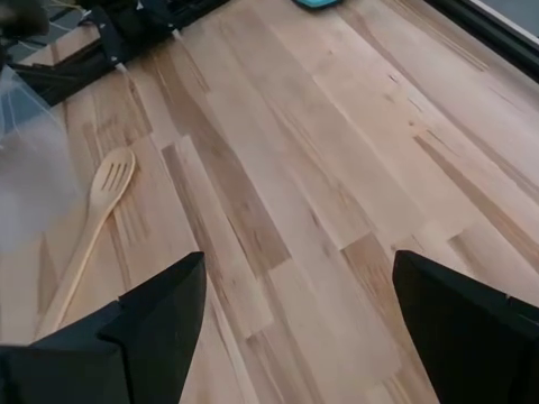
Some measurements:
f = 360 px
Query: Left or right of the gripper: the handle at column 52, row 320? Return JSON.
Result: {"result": "left"}
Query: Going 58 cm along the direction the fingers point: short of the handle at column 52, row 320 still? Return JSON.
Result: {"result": false}
